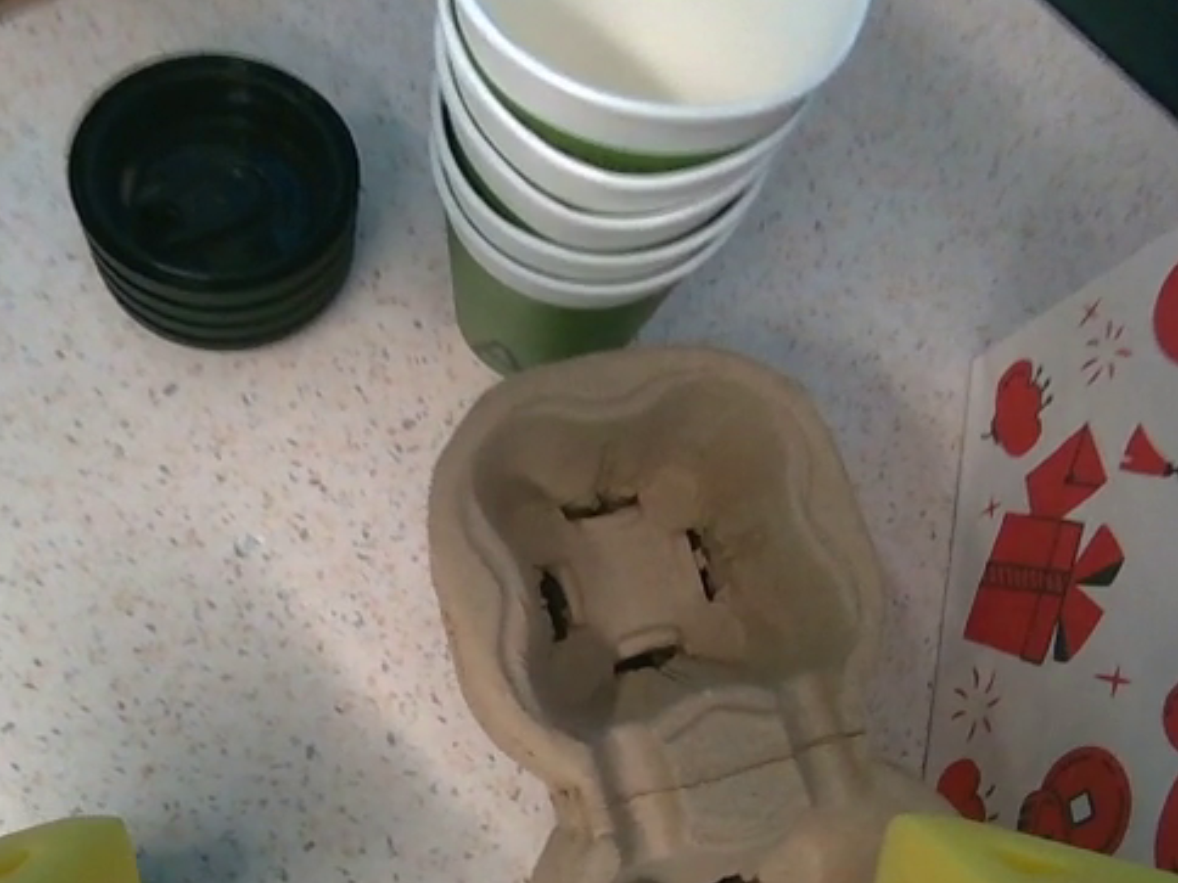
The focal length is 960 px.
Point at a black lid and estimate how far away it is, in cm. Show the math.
Pixel: (212, 169)
Opposite edges: (89, 237), (337, 113)
Apparent size = √((337 − 89)² + (237 − 113)²) = 277 px
Real size ≈ 8.9 cm
Depth = focal length × real size / apparent size = 960 × 8.9 / 277 = 30.8 cm
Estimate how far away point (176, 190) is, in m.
0.31
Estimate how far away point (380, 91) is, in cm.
37.7
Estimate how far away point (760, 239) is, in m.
0.38
